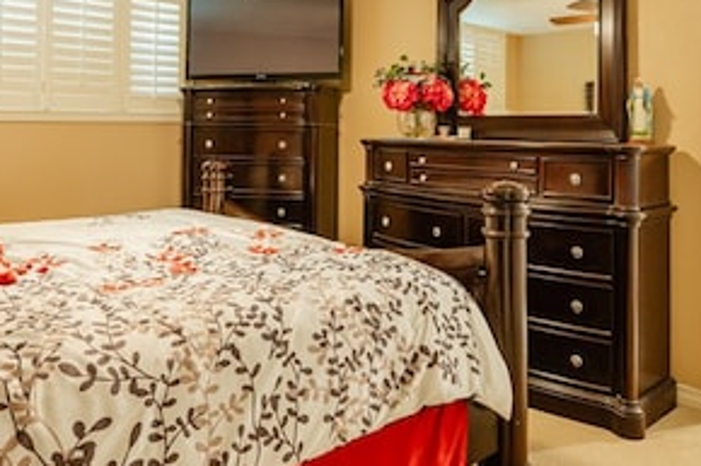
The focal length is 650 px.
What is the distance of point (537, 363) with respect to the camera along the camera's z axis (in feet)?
10.1

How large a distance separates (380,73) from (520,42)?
914 millimetres

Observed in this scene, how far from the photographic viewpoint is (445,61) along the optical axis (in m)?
3.85

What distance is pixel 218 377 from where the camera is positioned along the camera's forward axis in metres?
1.46

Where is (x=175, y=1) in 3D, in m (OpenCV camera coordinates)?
(-1.28, -1.72, 4.63)

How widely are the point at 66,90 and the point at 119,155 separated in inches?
22.4

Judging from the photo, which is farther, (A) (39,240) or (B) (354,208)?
(B) (354,208)

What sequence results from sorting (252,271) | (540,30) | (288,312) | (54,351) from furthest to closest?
(540,30) > (252,271) > (288,312) > (54,351)

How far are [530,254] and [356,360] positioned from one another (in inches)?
61.2

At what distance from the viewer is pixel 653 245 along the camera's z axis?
295 centimetres

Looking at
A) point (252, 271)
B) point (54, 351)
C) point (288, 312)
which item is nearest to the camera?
point (54, 351)

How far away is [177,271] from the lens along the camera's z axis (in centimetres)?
202

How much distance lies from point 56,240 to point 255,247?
75 cm

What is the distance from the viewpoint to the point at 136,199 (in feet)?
15.4

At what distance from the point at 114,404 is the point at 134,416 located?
0.15 ft

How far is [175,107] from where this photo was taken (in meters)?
4.77

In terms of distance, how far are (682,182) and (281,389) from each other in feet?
7.64

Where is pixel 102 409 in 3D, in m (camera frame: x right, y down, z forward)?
(-0.46, 0.32, 1.29)

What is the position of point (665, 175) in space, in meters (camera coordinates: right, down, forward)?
(1.50, -0.29, 3.03)

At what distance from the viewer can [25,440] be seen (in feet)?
3.96

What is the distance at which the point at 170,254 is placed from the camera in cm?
223

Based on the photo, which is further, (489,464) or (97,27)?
(97,27)

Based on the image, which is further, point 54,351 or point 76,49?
point 76,49
